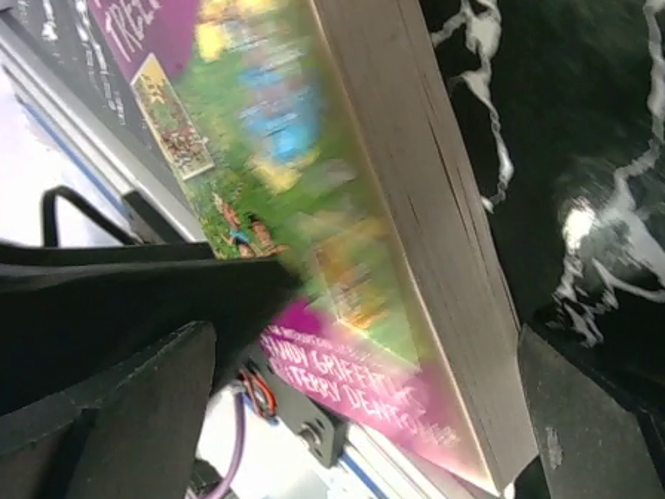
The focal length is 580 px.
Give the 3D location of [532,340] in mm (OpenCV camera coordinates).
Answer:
(46, 21, 132)

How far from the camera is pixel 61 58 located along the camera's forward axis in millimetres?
348

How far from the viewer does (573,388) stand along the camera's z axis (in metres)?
0.103

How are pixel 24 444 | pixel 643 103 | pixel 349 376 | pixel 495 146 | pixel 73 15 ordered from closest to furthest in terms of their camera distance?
pixel 24 444
pixel 643 103
pixel 495 146
pixel 349 376
pixel 73 15

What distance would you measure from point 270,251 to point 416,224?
0.203 ft

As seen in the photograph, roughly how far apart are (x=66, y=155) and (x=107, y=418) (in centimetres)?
42.7

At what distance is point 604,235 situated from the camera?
0.374 feet

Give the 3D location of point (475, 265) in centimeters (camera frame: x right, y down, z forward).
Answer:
(3.4, 0.4, 13.7)

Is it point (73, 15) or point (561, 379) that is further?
point (73, 15)

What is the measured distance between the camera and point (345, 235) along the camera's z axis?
0.136 meters

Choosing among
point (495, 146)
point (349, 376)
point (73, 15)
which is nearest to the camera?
point (495, 146)

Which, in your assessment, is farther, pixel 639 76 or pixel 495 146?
pixel 495 146

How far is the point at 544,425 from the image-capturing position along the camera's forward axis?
122 mm

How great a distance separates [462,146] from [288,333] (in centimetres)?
9.9

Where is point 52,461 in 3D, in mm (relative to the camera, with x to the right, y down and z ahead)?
(-35, 27, 75)

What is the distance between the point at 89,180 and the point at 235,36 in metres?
0.355

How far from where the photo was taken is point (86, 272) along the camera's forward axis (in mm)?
145

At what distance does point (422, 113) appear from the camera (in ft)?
0.402

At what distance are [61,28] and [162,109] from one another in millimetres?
173

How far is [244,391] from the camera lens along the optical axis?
427 mm

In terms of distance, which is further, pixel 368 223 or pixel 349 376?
pixel 349 376

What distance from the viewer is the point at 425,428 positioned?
0.159 m

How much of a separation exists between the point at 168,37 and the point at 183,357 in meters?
0.086
